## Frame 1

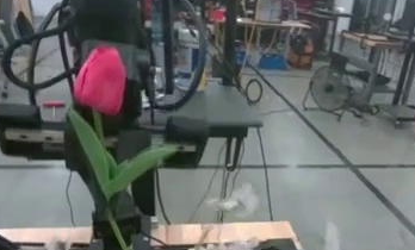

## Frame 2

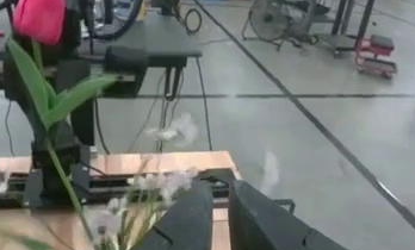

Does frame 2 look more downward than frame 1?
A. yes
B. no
A
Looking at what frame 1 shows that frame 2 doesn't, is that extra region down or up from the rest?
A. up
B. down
A
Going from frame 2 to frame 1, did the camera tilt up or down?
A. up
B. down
A
